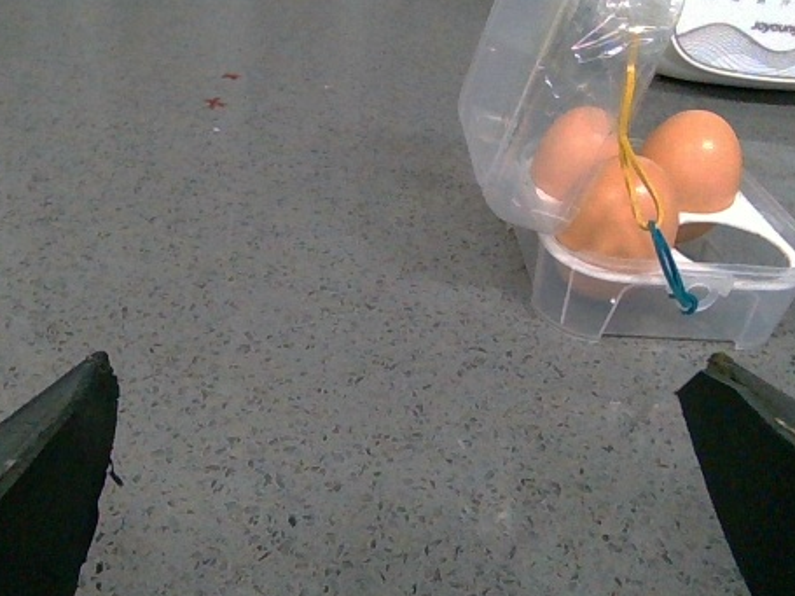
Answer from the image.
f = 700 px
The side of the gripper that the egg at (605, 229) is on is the right.
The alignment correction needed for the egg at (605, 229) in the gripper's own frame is 3.4in to the right and 2.1in down.
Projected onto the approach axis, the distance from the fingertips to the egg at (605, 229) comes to 5.3in.
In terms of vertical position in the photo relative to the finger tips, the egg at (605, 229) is further up.
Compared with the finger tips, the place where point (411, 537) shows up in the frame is lower.
